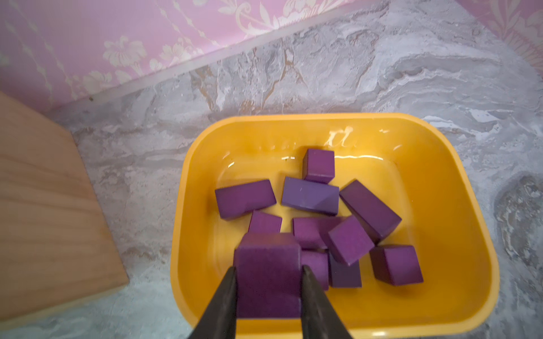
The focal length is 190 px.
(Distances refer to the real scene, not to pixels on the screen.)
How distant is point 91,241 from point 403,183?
0.329m

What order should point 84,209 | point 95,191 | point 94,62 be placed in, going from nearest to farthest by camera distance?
point 84,209 → point 95,191 → point 94,62

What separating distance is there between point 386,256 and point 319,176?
90 mm

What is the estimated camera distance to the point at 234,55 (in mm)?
295

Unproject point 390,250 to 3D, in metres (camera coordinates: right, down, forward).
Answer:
(0.112, 0.073, 0.175)

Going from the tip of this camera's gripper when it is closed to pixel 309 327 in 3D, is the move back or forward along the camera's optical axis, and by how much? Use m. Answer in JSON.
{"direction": "back", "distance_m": 0.021}

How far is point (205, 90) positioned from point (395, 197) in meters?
0.278

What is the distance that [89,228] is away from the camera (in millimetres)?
183

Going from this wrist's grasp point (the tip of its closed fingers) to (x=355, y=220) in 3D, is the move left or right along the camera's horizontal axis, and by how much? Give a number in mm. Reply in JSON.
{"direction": "right", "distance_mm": 76}

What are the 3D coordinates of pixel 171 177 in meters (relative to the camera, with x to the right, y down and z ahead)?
(-0.117, 0.012, 0.228)

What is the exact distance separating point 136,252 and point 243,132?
16.4 cm

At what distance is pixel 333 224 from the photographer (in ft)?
0.636

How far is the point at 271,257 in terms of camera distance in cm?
8.7

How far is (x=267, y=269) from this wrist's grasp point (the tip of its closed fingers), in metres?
0.011

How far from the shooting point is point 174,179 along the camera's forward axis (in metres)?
0.228

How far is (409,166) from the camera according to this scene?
0.700ft

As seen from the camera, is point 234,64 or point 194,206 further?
point 234,64

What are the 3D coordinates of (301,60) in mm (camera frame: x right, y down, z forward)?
(50, -154, 294)

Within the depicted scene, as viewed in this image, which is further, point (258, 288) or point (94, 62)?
point (94, 62)

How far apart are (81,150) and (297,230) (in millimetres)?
278

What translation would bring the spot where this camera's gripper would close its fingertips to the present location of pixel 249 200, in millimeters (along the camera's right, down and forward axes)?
(-22, -17, 107)

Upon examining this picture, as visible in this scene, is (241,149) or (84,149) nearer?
(241,149)

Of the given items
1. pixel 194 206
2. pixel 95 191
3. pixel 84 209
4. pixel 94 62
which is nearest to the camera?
pixel 194 206

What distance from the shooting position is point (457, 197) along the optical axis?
0.167 m

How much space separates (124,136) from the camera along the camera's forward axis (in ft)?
0.803

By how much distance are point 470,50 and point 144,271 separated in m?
0.541

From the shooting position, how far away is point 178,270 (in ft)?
0.450
